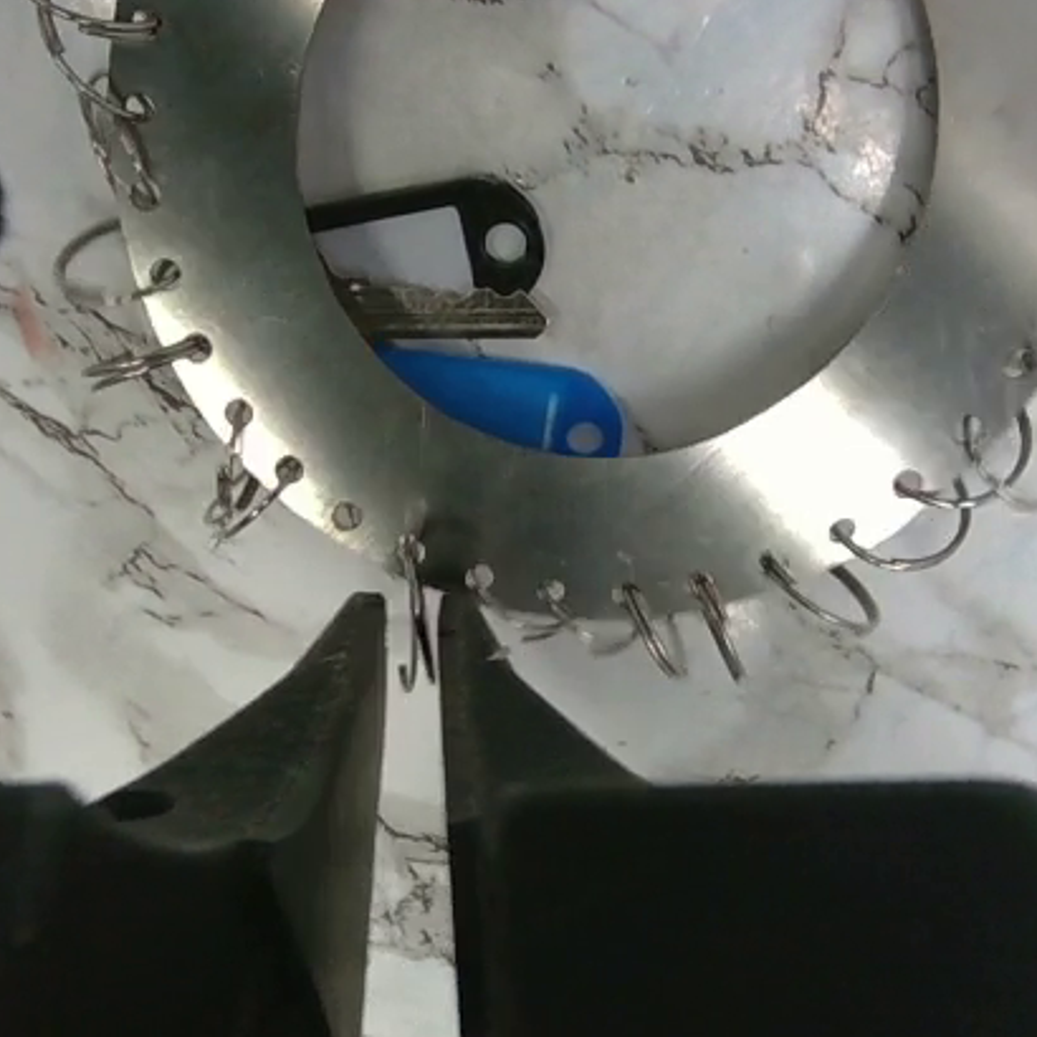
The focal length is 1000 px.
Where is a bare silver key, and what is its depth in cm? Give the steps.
Location: (390, 312)
Edges: (351, 310), (545, 321)
Apparent size = √((545 − 351)² + (321 − 310)²) = 194 px
True size ≈ 3.0 cm
Distance from the camera = focal length × true size / apparent size = 1000 × 3.0 / 194 = 15.5 cm
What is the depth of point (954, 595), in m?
0.17
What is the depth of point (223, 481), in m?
0.18
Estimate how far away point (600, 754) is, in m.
0.09
